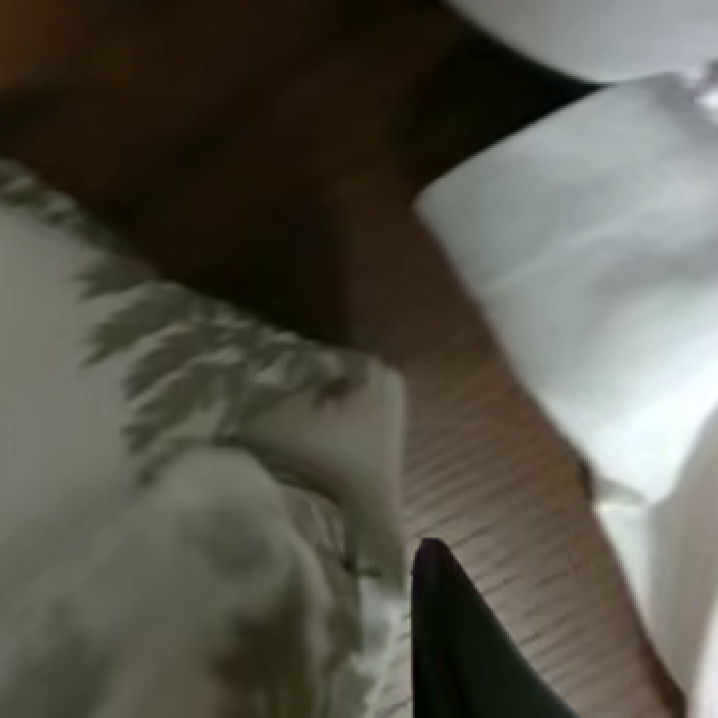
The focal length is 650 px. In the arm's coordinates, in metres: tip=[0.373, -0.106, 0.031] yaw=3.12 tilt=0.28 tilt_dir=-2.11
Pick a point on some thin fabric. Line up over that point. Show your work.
Thin fabric: at (66, 467)
Going straight down, the gripper lands at: (343, 495)
Gap right in the image ≈ -0.052 m
Gap up in the image ≈ 0.008 m
Image right, in the arm's axes = (cos(yaw), sin(yaw)) = (cos(3.12), sin(3.12)) = (-1.000, 0.022)
Image up, in the arm's axes = (-sin(yaw), cos(yaw)) = (-0.022, -1.000)
Move = gap right × image right + gap up × image up = -0.052 × (-1.000, 0.022) + 0.008 × (-0.022, -1.000) = (0.052, -0.009) m
Target = tip + move = (0.373, -0.106) + (0.052, -0.009) = (0.425, -0.115) m
Distance to move = √(0.052² + (-0.009)²) = 0.053 m
Lined up to begin with (within 0.02 m)? 0.053 ≥ 0.02, so no
